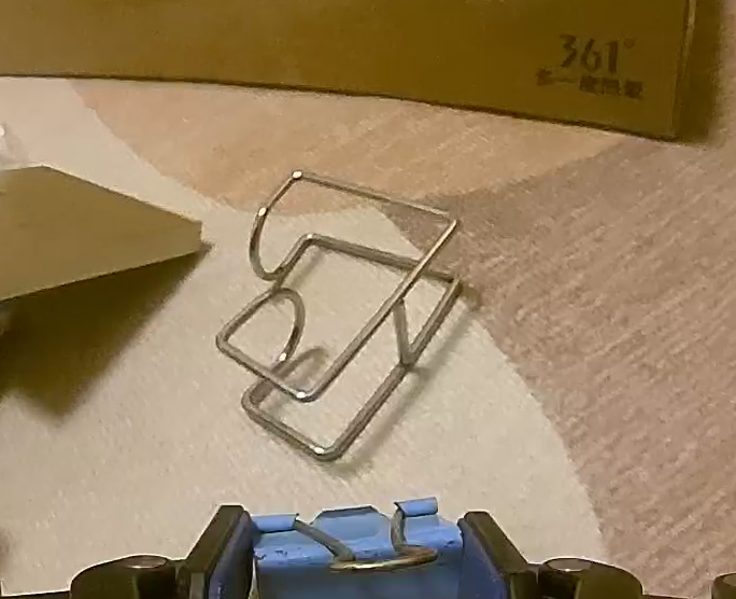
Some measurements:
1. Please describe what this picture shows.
The picture shows a bent metal wire frame resting on a patterned, carpet-like surface, with brown box-like objects nearby and a blue and black gripper at the bottom edge.
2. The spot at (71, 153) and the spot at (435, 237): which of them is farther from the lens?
the spot at (71, 153)
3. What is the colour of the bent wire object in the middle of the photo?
Silver-grey
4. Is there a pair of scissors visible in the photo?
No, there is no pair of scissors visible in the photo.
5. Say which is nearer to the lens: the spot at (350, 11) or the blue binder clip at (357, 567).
the blue binder clip at (357, 567)
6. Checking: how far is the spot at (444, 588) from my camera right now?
13.5 centimeters
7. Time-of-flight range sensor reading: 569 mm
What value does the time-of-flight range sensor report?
The time-of-flight range sensor reports 569 mm.
